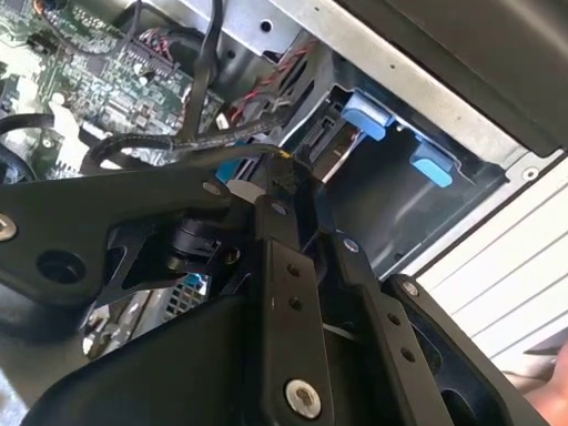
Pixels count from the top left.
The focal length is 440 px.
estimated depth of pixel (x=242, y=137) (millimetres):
183
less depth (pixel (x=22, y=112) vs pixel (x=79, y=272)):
pixel (x=79, y=272)
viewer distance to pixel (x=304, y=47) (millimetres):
203
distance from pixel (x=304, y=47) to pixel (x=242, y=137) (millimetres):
57
